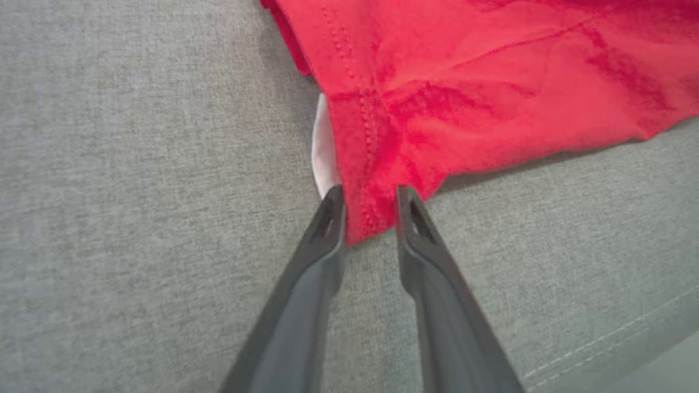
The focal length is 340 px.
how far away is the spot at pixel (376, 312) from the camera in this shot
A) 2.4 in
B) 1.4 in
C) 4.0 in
C) 4.0 in

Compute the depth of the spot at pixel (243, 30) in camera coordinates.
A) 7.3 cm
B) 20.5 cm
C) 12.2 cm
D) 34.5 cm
C) 12.2 cm

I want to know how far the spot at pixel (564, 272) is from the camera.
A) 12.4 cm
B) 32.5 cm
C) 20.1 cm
A) 12.4 cm

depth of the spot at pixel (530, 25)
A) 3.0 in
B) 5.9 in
B) 5.9 in

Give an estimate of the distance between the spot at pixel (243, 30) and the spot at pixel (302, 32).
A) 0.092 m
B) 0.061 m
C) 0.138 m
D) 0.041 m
D) 0.041 m

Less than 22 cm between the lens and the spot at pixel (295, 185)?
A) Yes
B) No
A) Yes

